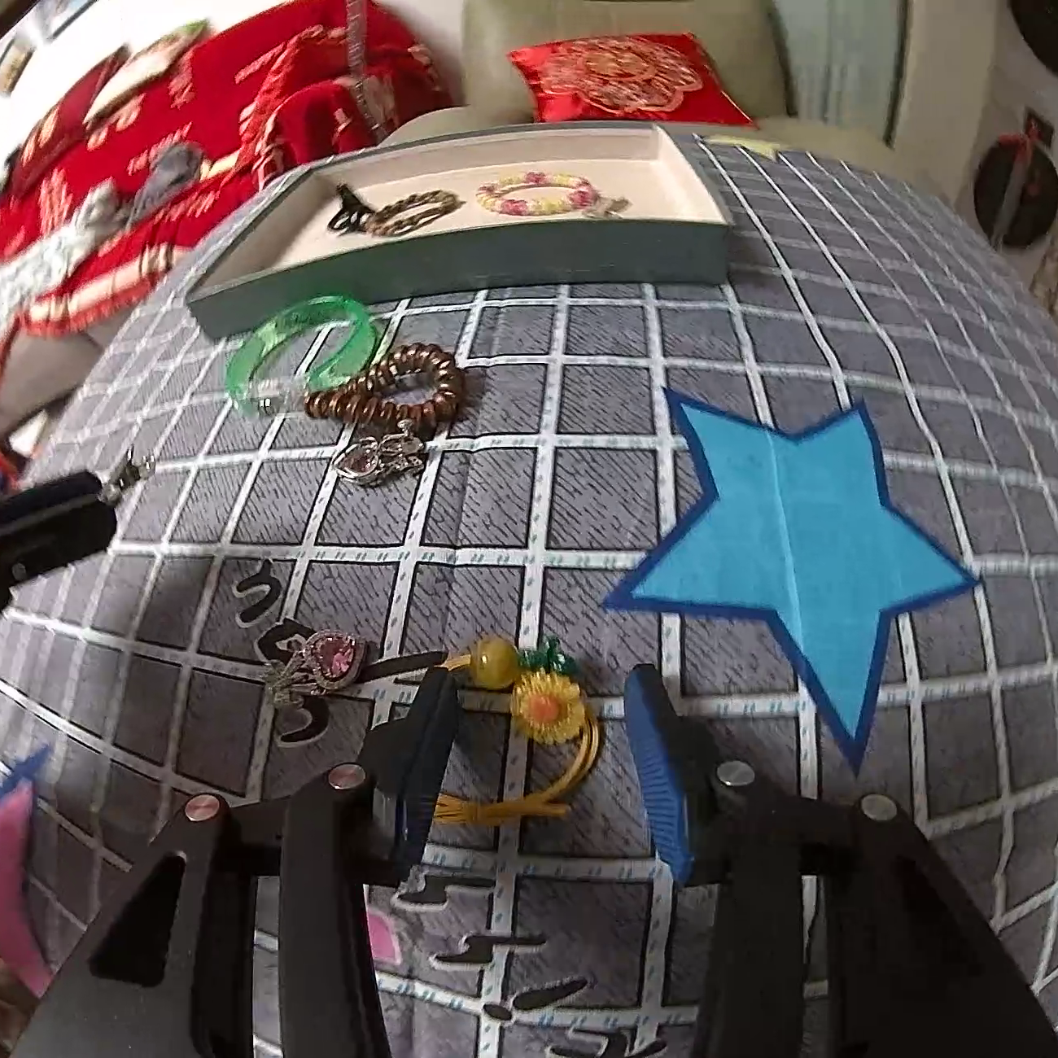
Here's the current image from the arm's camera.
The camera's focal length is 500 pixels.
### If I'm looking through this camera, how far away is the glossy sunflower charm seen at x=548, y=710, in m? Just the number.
0.119

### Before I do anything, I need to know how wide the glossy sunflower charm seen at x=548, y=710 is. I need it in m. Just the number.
0.019

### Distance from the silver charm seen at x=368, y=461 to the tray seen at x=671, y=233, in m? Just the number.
0.160

